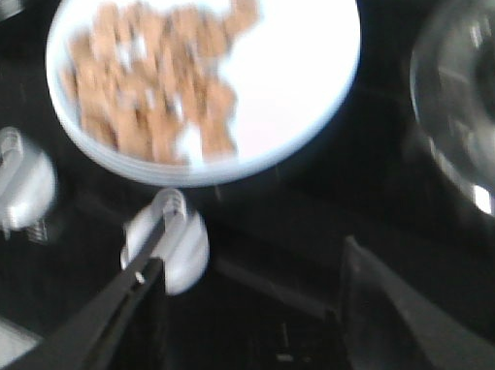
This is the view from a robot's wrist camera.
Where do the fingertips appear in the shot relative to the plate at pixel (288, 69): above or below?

below

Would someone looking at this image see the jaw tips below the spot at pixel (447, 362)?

no

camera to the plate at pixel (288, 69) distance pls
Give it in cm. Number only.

29.0

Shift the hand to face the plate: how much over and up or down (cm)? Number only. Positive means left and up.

(-2.4, +1.9)

